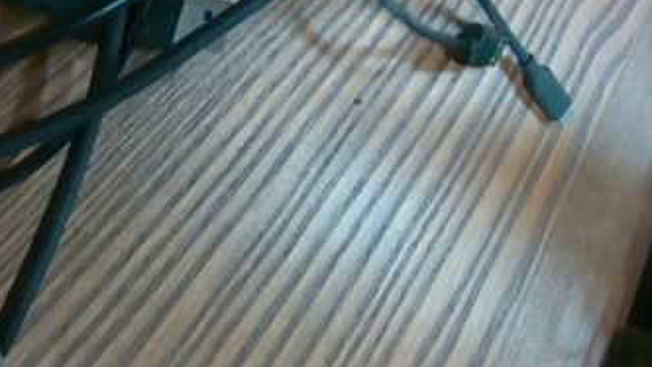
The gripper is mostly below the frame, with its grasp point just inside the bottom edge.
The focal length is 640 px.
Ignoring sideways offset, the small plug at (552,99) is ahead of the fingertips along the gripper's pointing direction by 17 centimetres.
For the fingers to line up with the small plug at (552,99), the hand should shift 10 centimetres right.
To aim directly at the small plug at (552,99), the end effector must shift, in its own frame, down.
